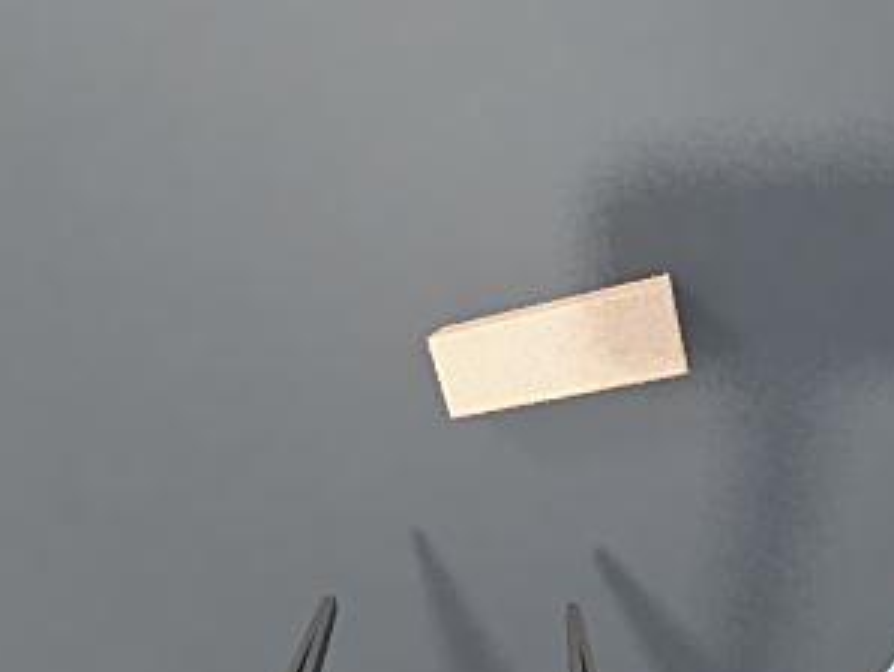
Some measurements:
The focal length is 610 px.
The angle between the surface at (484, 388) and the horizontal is 0 degrees.
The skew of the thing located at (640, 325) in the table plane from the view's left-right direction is 17 degrees.
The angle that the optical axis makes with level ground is 67 degrees.
